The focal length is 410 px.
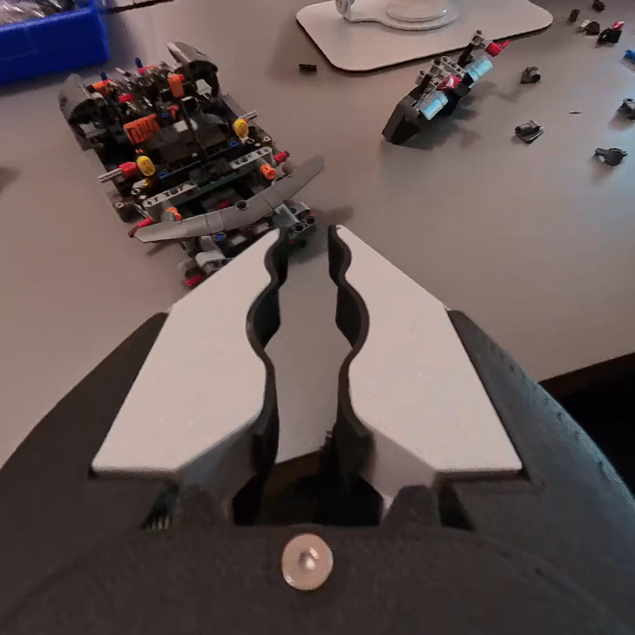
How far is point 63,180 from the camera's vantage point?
29.9cm

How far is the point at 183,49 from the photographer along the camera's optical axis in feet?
0.99

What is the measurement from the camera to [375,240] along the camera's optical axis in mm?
246

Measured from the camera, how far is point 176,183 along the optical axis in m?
0.24

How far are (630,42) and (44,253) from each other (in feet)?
1.66

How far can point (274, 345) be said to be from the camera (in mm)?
213

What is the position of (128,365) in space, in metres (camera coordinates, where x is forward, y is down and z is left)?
(0.082, 0.009, 0.037)

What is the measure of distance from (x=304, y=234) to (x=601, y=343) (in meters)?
0.16

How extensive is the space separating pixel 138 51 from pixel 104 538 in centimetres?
50.3

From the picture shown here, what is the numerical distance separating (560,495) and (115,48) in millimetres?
546

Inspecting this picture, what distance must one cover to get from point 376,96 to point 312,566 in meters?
0.35

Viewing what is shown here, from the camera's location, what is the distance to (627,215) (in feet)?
0.80

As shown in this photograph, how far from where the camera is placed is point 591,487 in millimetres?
65

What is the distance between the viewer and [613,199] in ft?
0.82

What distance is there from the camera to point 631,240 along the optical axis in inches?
9.15

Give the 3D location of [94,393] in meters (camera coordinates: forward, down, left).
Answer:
(0.076, 0.013, 0.041)

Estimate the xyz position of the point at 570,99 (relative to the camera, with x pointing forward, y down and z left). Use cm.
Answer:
(30.9, -17.1, -19.6)

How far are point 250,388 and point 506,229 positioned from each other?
21.7 centimetres
